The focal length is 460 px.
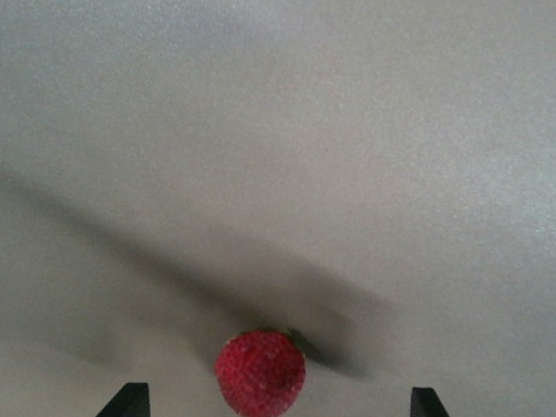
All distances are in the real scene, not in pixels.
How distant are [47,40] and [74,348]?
108 mm

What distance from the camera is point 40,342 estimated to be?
0.566 feet

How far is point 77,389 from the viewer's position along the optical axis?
17.6 cm

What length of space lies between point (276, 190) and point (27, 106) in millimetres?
86

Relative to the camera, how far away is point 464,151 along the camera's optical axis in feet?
0.488

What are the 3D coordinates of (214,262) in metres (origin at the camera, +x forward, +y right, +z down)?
(0.162, -0.022, 0.019)

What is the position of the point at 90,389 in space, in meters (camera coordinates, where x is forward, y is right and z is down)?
(0.175, -0.072, 0.070)

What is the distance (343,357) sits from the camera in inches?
6.54

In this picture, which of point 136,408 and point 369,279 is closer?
point 136,408

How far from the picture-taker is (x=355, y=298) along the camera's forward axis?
16.1 centimetres

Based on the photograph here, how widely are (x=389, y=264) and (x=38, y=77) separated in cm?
13.2

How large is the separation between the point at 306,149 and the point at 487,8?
7.1 cm

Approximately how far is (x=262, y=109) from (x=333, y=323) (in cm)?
8.0

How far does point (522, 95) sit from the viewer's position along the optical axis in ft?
0.473

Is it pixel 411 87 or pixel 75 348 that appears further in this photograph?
pixel 75 348

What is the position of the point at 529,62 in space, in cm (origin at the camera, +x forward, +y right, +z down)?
(14.2, 8.0, -4.7)

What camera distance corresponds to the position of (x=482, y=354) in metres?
0.163

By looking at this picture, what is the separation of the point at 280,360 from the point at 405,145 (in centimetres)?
8.3

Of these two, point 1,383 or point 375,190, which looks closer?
point 375,190

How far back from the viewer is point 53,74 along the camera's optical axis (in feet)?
0.503

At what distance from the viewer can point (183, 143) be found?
155 mm
